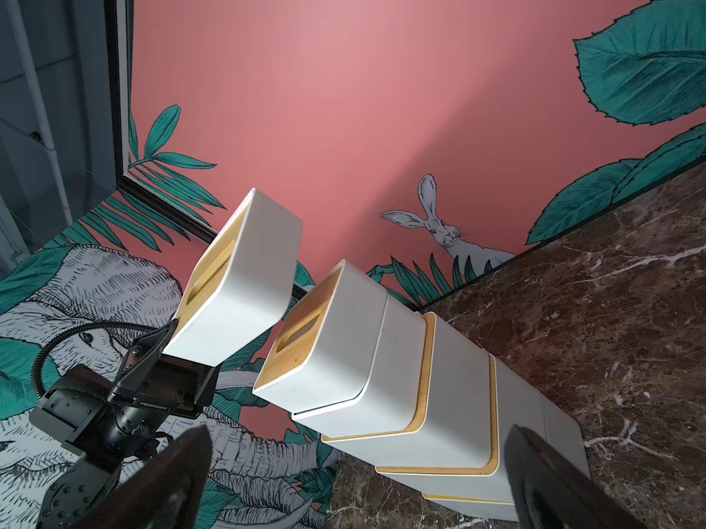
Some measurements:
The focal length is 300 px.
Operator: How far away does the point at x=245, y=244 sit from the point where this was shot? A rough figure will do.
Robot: I'd say 25 cm.
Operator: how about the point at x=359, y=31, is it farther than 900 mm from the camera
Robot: Nope.
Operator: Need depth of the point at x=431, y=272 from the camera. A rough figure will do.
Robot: It's roughly 83 cm from the lens.
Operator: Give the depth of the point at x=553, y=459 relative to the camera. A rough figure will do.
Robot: It's about 8 cm away.
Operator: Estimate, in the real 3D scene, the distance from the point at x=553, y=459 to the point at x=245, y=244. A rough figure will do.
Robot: 23 cm
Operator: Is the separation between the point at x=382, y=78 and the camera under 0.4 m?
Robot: Nope.
